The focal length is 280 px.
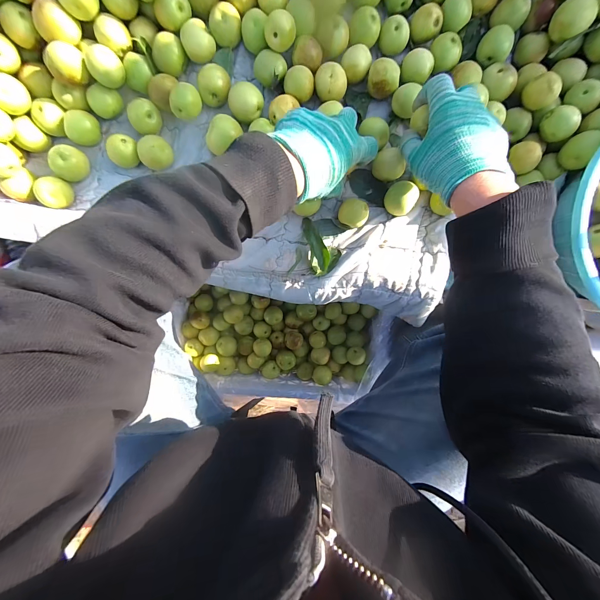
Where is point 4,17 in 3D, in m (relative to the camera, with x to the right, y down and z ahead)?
(-0.299, -0.286, 0.282)

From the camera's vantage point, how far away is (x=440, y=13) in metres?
0.307

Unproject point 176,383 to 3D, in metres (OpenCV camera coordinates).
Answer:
(-0.151, 0.102, 0.340)

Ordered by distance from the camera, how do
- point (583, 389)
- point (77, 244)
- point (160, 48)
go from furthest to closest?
point (160, 48)
point (583, 389)
point (77, 244)

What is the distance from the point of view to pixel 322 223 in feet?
1.187

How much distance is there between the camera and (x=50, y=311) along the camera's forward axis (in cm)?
14.3

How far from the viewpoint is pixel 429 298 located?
1.154ft

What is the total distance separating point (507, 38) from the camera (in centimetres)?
31.6

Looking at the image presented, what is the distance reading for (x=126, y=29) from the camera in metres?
0.307

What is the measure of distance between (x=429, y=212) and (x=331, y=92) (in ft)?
0.614

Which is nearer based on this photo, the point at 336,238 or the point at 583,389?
the point at 583,389

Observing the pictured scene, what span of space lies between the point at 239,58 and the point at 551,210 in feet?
1.189

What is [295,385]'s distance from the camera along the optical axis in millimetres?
547

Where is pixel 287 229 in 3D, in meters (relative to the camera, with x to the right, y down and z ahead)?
(-0.016, -0.091, 0.358)

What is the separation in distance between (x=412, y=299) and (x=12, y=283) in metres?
0.369

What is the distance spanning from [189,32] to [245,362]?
1.628 feet

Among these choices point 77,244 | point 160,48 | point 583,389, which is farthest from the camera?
point 160,48

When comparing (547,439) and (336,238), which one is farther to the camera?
(336,238)

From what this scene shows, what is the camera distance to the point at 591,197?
0.291 meters

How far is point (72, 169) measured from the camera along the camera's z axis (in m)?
0.330

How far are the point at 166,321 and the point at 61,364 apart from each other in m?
0.226

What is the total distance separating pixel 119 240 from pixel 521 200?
28.5 cm

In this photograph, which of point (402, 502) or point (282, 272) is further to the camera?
point (282, 272)
